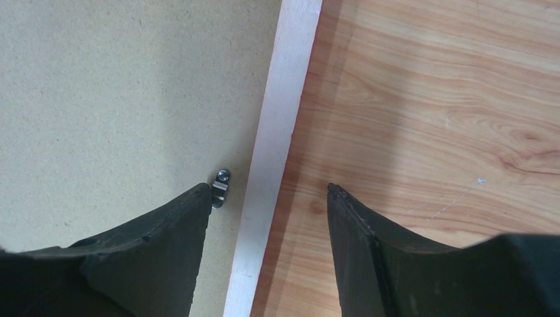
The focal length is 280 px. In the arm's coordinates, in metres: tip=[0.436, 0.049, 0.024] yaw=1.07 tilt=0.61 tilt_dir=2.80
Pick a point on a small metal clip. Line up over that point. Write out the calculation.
Small metal clip: pixel (220, 184)
Where the gripper would land: (265, 191)
Offset right in the image ≈ -0.025 m
Offset up in the image ≈ 0.002 m
Image right, in the arm's axes = (cos(yaw), sin(yaw)) = (cos(1.07), sin(1.07)) = (0.480, 0.877)
Image up, in the arm's axes = (-sin(yaw), cos(yaw)) = (-0.877, 0.480)
Move = offset right * image right + offset up * image up = -0.025 * (0.480, 0.877) + 0.002 * (-0.877, 0.480) = (-0.014, -0.021) m
Target = tip + move = (0.436, 0.049) + (-0.014, -0.021) = (0.422, 0.028) m
Distance to move = sqrt((-0.014)^2 + (-0.021)^2) = 0.025 m
Lined up before moving (within 0.02 m)? 0.025 >= 0.02, so no
